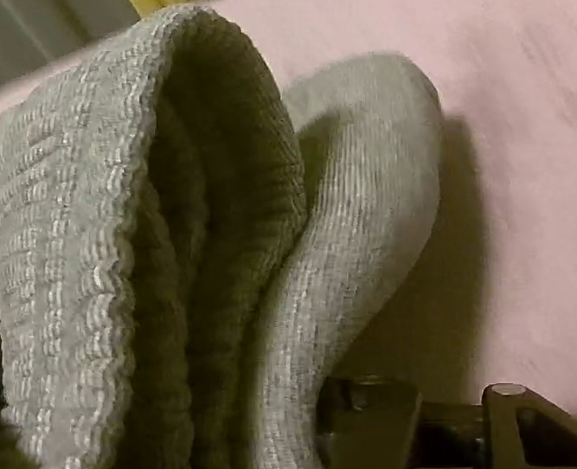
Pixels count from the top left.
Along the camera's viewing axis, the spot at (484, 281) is 21.6 cm out.
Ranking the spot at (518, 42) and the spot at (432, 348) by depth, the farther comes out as the spot at (518, 42).
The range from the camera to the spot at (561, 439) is 8.5 cm.
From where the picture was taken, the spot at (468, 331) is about 20.7 cm away.
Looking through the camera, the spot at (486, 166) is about 24.3 cm away.
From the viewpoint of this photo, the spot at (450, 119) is 26.5 cm away.
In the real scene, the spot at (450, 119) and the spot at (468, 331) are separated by 9.8 cm, point to point.
